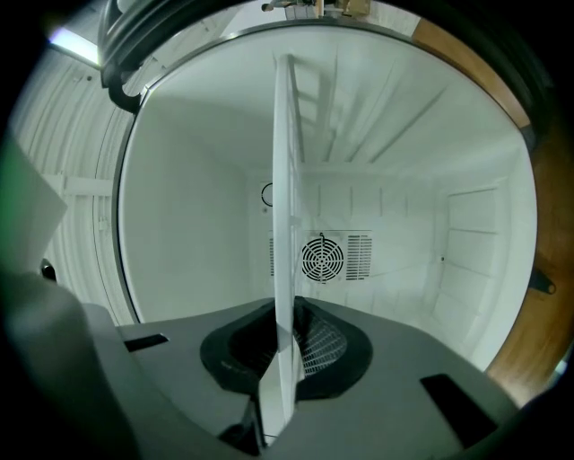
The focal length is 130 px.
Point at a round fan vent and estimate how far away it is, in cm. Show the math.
Location: (321, 252)
Endpoints: (306, 275), (336, 244)
Size in the image = √((336 − 306)² + (275 − 244)²) = 43 px
True size ≈ 8.1 cm
Distance = focal length × true size / size in the image = 130 × 8.1 / 43 = 24.5 cm
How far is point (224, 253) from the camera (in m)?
0.20
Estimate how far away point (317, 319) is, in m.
0.07
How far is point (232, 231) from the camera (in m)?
0.22
